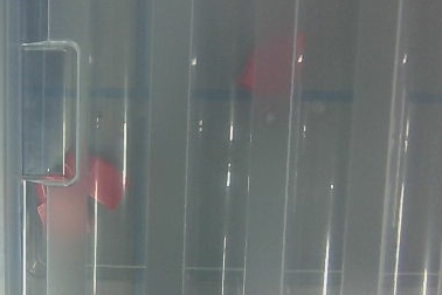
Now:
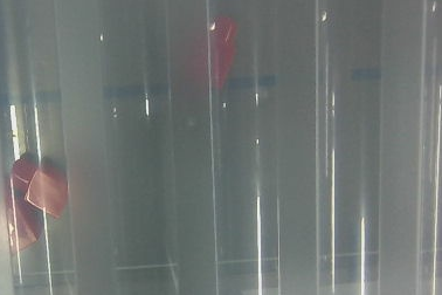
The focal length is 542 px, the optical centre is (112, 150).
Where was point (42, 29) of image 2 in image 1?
[139, 18]
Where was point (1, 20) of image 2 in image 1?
[102, 6]
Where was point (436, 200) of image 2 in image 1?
out of view
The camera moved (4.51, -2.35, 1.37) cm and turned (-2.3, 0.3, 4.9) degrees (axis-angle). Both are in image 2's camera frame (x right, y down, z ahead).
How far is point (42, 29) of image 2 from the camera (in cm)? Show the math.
Same point in image 1: (139, 18)
Lens distortion: small
Without the rotation = (139, 18) rotated by (2.3, -0.3, -4.9) degrees = (124, -7)
Disparity in x = 124 - 42 = 82 px
Pixels from centre = 124 - 112 = 12 px
Depth = (focal length * move right - pixels from centre * move ahead) / disparity = (542 * 4.51 - 12 * 1.37) / 82 = (2444.42 - 16.44) / 82 = 2427.98 / 82 = 29.6 cm
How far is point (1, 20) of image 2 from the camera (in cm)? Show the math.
Same point in image 1: (102, 6)
Lens distortion: small
Without the rotation = (102, 6) rotated by (2.3, -0.3, -4.9) degrees = (86, -16)
Disparity in x = 86 - 1 = 85 px
Pixels from centre = 86 - 112 = -26 px
Depth = (focal length * move right - pixels from centre * move ahead) / disparity = (542 * 4.51 - (-26) * 1.37) / 85 = (2444.42 - (-35.62)) / 85 = 2480.04 / 85 = 29.2 cm
